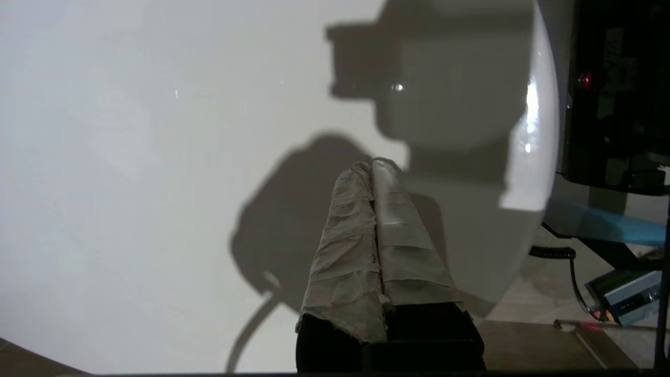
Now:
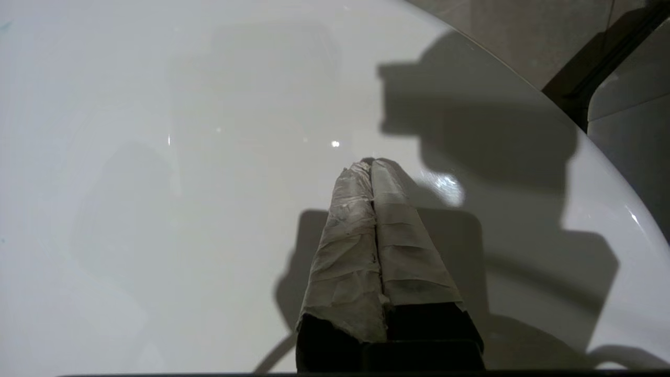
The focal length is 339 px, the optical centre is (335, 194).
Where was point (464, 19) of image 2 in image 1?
out of view
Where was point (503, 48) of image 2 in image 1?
out of view
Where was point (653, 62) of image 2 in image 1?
out of view
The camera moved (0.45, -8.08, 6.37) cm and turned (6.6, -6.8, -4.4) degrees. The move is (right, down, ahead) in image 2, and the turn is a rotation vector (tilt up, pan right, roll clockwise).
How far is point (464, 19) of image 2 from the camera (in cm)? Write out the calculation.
Match in image 1: out of view, so can't triangulate
Estimated depth: about 53.8 cm
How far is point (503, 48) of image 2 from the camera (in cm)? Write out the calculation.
Match in image 1: out of view, so can't triangulate
Estimated depth: about 52.6 cm
